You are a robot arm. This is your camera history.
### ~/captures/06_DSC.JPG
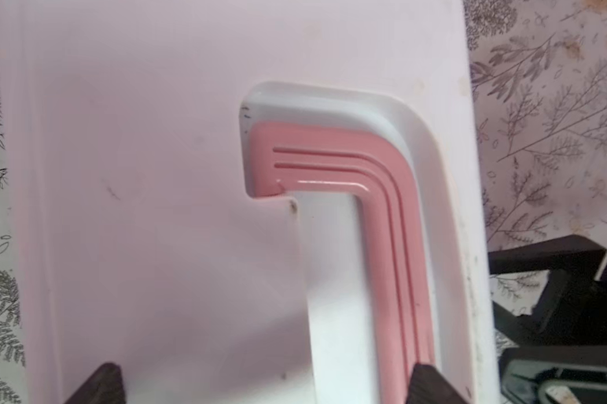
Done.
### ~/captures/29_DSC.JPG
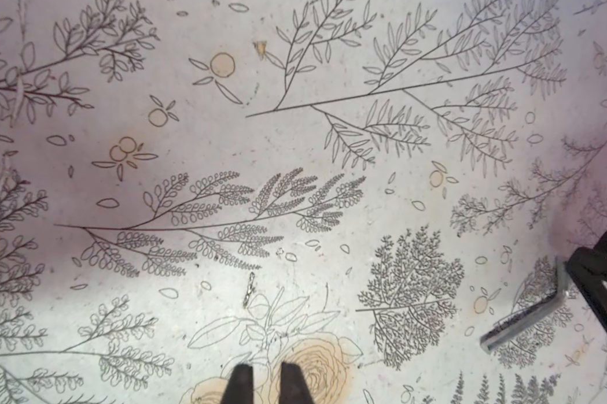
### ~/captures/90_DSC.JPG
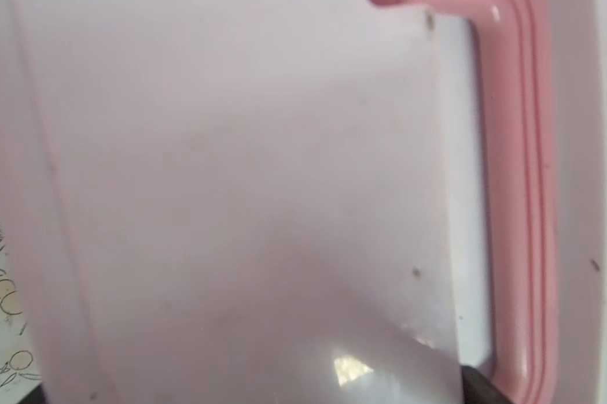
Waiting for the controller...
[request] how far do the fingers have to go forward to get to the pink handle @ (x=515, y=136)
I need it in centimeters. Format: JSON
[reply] {"result_cm": 1.9}
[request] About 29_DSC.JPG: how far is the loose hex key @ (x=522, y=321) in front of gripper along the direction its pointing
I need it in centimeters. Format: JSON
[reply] {"result_cm": 9.0}
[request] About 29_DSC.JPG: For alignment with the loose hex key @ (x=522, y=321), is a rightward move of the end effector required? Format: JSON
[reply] {"result": true}
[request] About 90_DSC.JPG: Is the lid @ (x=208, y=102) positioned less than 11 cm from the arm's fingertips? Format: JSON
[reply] {"result": true}
